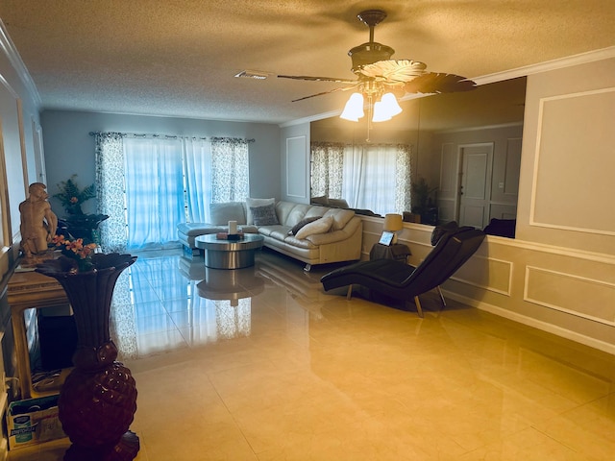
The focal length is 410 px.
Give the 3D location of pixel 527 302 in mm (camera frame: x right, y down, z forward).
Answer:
(2136, 696, 4004)

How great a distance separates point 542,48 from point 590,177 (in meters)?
1.15

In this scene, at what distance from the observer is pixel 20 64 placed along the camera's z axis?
3816 millimetres

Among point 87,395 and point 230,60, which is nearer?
point 87,395

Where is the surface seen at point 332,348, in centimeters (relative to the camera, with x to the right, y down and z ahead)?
(21, 99, 346)

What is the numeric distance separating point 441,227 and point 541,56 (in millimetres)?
1882

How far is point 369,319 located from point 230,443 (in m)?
2.18

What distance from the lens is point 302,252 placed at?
609 centimetres

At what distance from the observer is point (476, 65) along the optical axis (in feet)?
12.6

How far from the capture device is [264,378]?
295 cm

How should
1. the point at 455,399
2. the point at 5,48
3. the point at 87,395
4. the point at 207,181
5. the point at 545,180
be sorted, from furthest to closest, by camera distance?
the point at 207,181, the point at 545,180, the point at 5,48, the point at 455,399, the point at 87,395

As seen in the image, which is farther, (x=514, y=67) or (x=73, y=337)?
(x=514, y=67)

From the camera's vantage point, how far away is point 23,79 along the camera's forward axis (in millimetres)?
4285

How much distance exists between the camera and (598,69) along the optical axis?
3.38 meters

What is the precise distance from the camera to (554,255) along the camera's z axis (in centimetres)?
374

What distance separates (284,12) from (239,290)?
340cm

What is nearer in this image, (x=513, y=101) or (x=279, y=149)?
(x=513, y=101)

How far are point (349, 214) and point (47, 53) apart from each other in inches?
165

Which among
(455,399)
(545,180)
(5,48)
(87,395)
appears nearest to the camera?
(87,395)

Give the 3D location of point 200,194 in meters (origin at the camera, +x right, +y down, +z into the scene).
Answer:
(-2.06, -0.69, 7.90)

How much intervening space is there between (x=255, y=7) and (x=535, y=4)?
5.37ft

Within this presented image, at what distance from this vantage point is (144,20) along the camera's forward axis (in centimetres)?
269

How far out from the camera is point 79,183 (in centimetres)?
702
